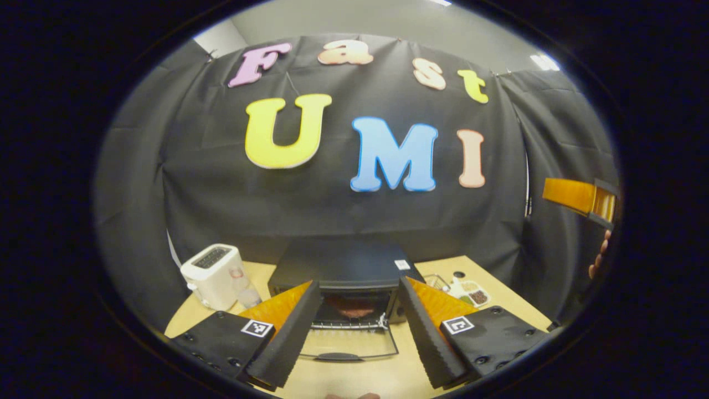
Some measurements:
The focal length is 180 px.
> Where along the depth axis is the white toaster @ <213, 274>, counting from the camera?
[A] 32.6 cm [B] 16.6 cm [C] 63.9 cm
[A] 32.6 cm
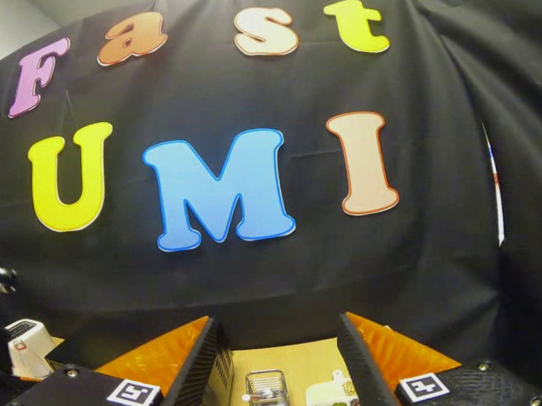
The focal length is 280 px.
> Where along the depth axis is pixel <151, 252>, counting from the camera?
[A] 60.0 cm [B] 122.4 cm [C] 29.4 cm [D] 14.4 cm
[A] 60.0 cm
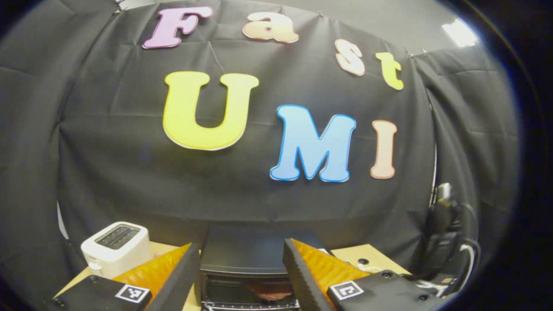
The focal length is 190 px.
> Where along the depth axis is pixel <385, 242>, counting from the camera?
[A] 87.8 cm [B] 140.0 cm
[A] 87.8 cm
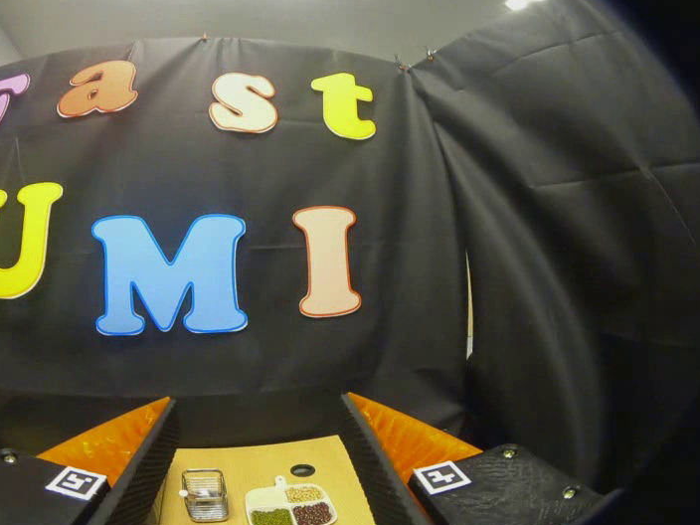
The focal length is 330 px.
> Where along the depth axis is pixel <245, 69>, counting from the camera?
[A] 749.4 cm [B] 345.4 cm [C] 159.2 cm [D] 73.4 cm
[D] 73.4 cm
